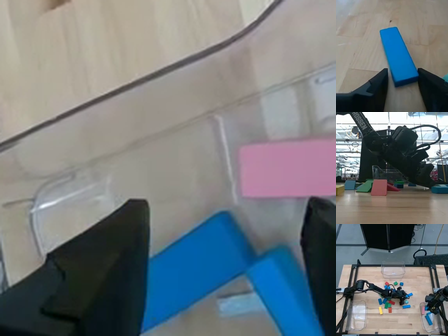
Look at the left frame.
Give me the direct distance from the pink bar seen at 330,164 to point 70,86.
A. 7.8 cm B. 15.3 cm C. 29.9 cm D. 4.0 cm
B

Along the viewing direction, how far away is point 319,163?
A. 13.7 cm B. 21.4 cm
B

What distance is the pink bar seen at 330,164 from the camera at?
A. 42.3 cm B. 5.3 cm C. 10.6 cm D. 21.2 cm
D

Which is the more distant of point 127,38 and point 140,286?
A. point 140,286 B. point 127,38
B

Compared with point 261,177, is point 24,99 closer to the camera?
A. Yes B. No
B

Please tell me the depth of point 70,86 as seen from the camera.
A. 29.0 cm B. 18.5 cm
A

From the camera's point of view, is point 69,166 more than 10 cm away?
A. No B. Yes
B

